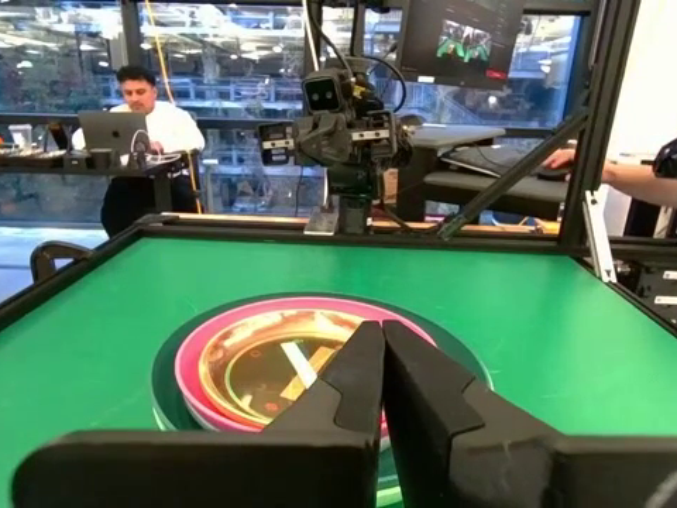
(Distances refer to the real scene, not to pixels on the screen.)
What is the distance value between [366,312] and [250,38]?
9.740ft

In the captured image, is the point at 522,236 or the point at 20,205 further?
the point at 20,205

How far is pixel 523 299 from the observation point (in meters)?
0.578

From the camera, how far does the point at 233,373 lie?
327mm

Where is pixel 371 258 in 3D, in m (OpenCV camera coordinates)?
(0.051, 0.008, 0.700)

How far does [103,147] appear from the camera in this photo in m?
2.187

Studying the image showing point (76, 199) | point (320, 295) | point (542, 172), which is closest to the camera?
point (320, 295)

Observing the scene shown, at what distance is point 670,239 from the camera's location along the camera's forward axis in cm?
80.5

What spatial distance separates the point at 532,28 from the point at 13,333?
3.247m

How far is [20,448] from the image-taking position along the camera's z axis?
31.3 cm

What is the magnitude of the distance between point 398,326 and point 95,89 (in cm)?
349.7

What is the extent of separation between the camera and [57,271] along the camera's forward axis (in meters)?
0.572

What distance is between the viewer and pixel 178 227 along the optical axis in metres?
0.782

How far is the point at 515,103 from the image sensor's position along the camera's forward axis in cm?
302.8

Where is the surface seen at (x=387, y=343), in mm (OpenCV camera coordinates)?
(10, 18, 91)

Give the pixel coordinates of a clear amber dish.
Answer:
(282, 370)

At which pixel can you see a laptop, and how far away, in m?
(141,120), 2.121 m

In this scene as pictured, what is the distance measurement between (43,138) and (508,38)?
2.181 m

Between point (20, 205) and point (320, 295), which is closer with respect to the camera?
point (320, 295)
